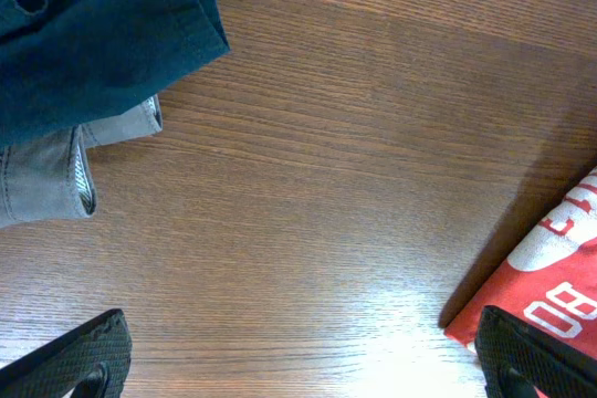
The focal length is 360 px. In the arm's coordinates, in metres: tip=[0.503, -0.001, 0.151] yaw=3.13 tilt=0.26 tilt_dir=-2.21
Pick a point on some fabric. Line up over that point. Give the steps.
Fabric: pixel (574, 281)
Spot straight below the gripper: (268, 192)
Error right in the picture ≈ 0.226 m
Error up in the picture ≈ -0.066 m
Picture right, in the arm's axes = (cos(yaw), sin(yaw)) = (cos(3.13), sin(3.13)) = (-1.000, 0.012)
Picture up, in the arm's axes = (-sin(yaw), cos(yaw)) = (-0.012, -1.000)
Move = error right × picture right + error up × picture up = 0.226 × (-1.000, 0.012) + (-0.066) × (-0.012, -1.000) = (-0.225, 0.069) m
New position = tip + move = (0.503, -0.001) + (-0.225, 0.069) = (0.278, 0.068) m
Length of the move = √((-0.225)² + 0.069²) = 0.235 m
Lined up to begin with (within 0.02 m)? 0.235 ≥ 0.02, so no
